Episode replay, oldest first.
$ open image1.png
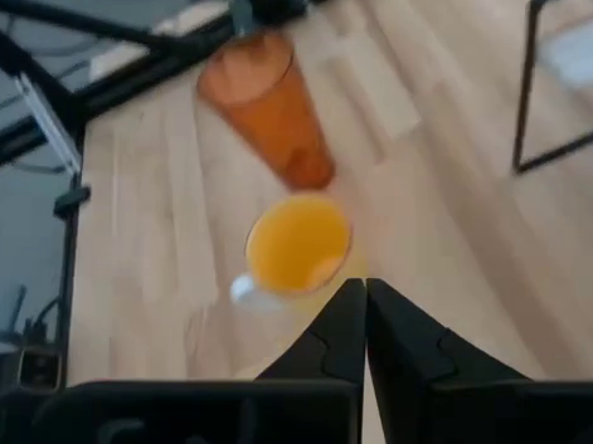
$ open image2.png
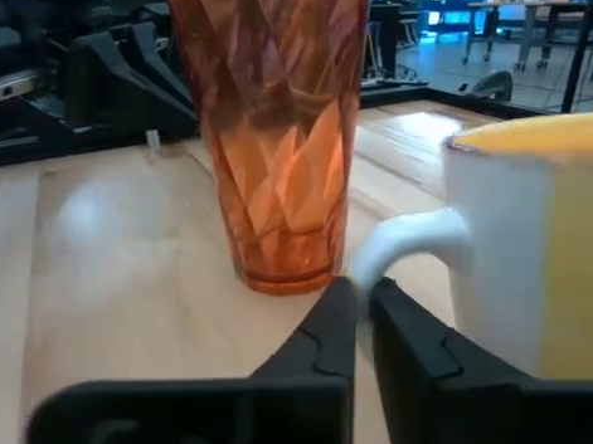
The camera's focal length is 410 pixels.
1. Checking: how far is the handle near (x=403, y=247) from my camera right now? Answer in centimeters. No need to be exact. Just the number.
10
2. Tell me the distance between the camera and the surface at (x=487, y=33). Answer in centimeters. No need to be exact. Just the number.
345
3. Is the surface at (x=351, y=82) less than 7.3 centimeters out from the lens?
no
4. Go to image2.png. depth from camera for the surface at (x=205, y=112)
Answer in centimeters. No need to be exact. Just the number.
18
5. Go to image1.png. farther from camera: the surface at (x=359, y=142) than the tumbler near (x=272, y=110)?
yes
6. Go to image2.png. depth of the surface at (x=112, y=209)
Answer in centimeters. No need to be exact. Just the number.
32
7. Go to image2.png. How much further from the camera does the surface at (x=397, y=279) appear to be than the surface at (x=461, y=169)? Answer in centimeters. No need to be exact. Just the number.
12
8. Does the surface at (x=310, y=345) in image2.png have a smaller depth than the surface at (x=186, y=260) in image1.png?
yes
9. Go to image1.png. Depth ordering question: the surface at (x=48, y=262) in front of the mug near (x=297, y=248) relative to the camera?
no
